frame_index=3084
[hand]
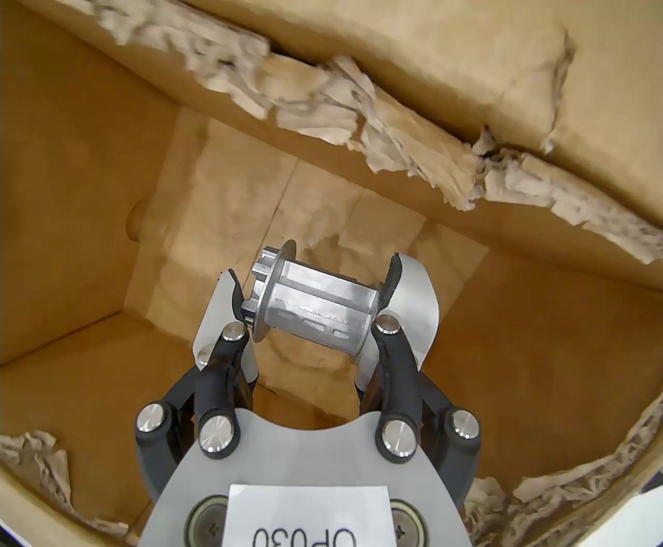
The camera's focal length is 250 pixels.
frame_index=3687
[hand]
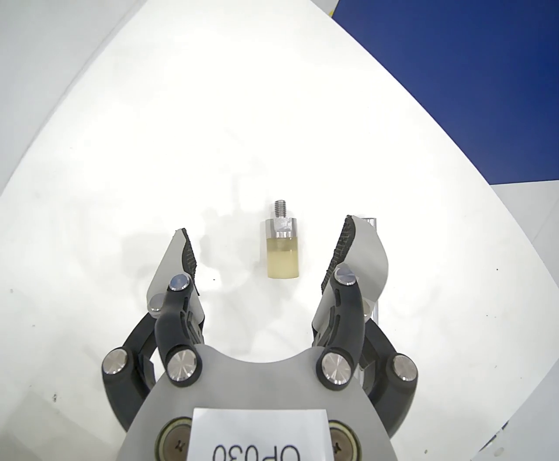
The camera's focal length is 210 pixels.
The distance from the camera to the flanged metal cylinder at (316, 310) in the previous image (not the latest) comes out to 10.0 cm.
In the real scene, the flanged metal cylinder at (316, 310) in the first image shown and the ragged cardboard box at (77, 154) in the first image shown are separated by 17.3 cm, point to point.
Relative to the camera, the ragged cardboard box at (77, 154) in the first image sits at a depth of 14.5 cm.
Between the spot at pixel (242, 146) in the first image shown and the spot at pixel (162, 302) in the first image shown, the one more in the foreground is the spot at pixel (242, 146) in the first image shown.
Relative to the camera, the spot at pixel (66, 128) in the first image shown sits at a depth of 13.2 cm.
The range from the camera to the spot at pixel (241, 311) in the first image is 9.8 cm.
